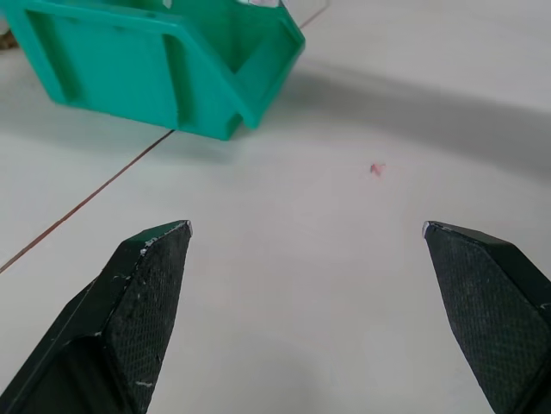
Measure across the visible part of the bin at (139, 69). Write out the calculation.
True size ~ 17.4 cm
Endpoints: (34, 69), (290, 69)
Size in the image = 290 - 34 = 256 px
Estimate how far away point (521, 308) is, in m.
0.063
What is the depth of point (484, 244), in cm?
7.6
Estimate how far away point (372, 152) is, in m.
0.235
